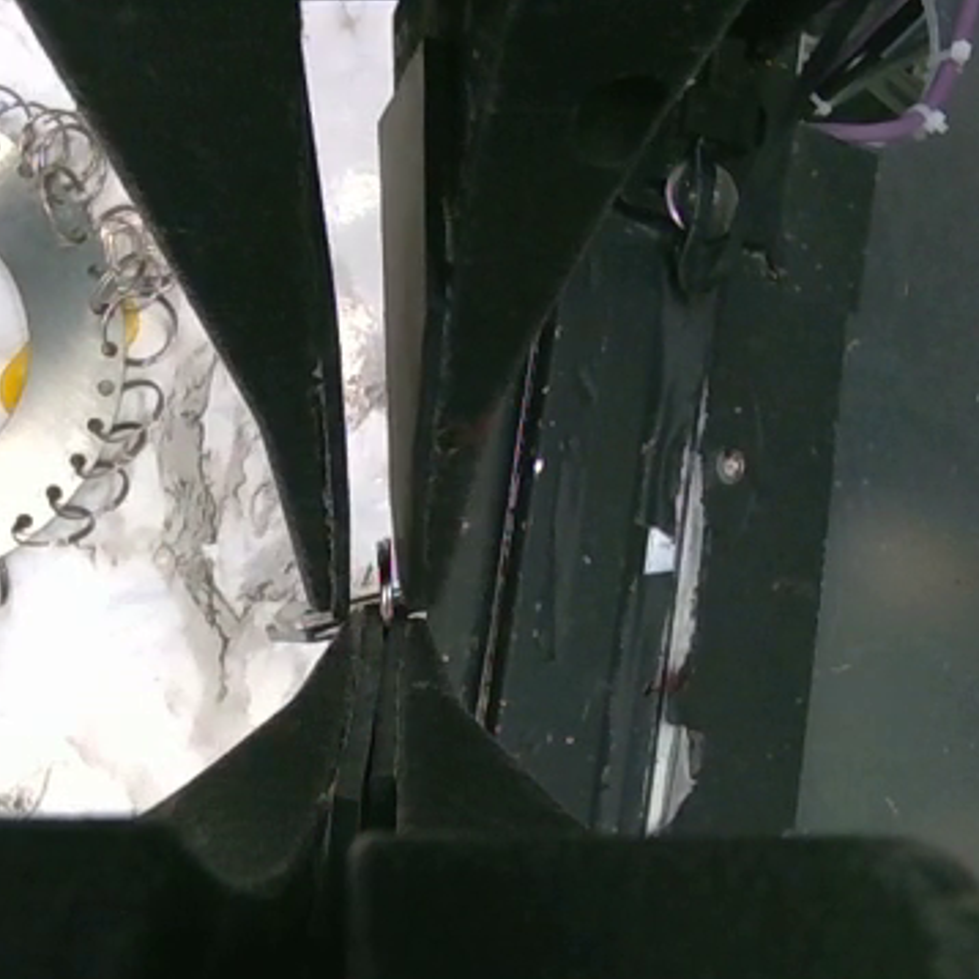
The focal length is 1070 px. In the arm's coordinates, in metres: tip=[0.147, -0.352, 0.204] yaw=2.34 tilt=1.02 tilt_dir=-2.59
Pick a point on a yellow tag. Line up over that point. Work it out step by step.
Yellow tag: pixel (17, 370)
Going straight down, the gripper lands at: (206, 634)
Gap right in the picture ≈ -0.056 m
Gap up in the picture ≈ 0.076 m
Picture right, in the arm's axes = (cos(yaw), sin(yaw)) = (cos(2.34), sin(2.34)) = (-0.696, 0.718)
Picture up, in the arm's axes = (-sin(yaw), cos(yaw)) = (-0.718, -0.696)
Move = gap right · picture right + gap up · picture up = -0.056 · (-0.696, 0.718) + 0.076 · (-0.718, -0.696) = (-0.016, -0.093) m
Target = tip + move = (0.147, -0.352) + (-0.016, -0.093) = (0.131, -0.445) m
Distance to move = √((-0.016)² + (-0.093)²) = 0.094 m
Lined up to begin with (within 0.02 m)? 0.094 ≥ 0.02, so no
